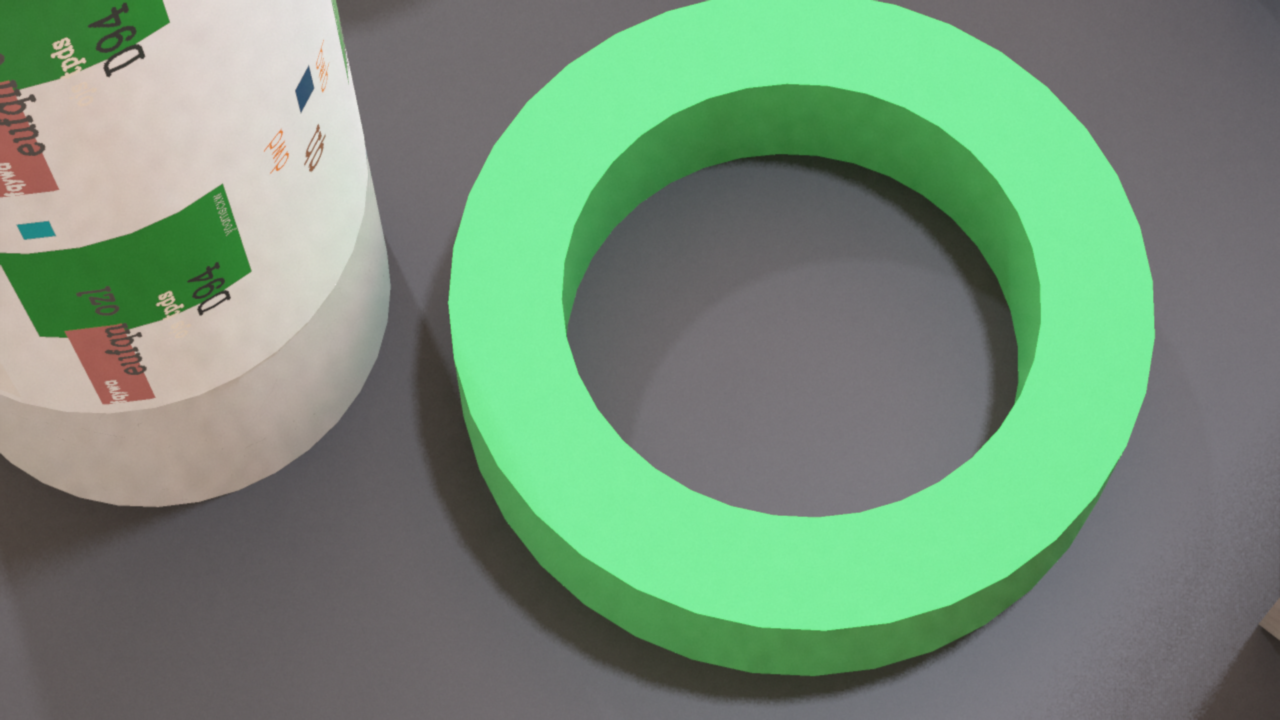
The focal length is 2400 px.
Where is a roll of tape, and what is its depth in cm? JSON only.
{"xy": [876, 119], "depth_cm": 40.1}
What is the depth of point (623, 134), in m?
0.39
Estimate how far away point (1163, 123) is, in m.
0.42
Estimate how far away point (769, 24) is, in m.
0.40
